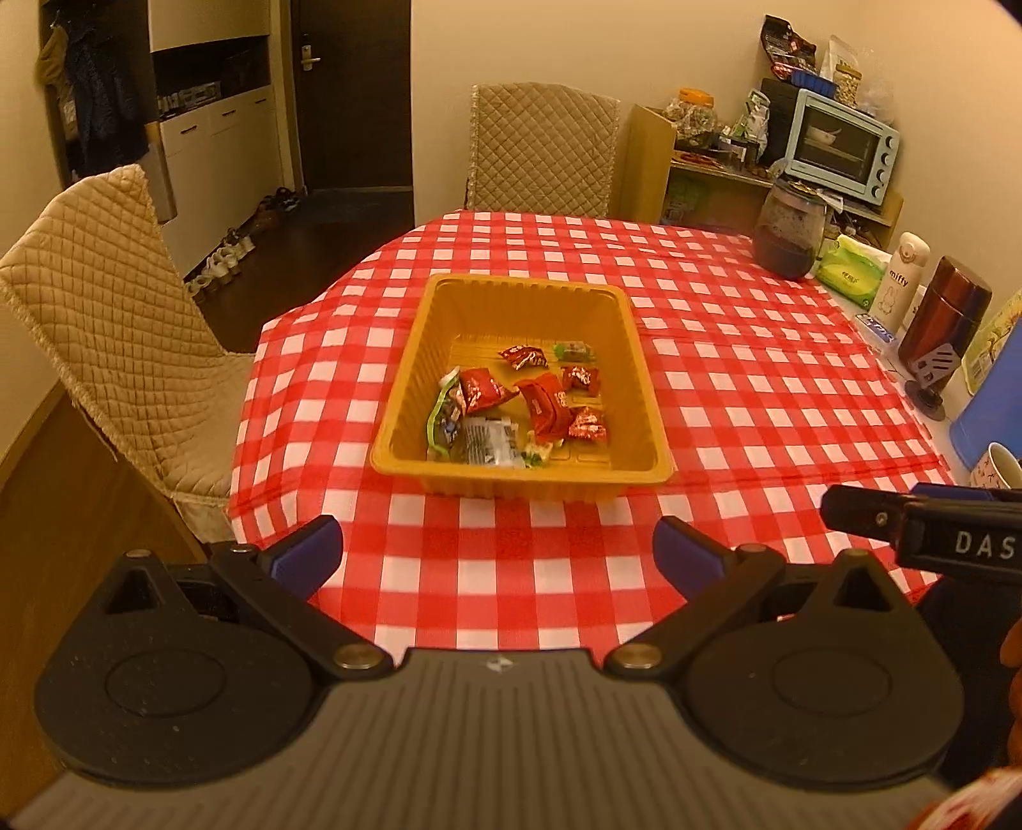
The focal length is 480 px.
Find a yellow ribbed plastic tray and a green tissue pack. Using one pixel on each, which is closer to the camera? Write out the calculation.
Yellow ribbed plastic tray: at (470, 318), depth ≈ 52.6 cm
Green tissue pack: at (853, 269), depth ≈ 68.8 cm
Comparison: 52.6 < 68.8
Closer to the camera: yellow ribbed plastic tray
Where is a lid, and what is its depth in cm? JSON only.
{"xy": [694, 96], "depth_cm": 115.9}
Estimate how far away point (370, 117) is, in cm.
268.1
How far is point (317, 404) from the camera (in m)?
0.45
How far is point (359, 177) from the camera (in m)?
2.99
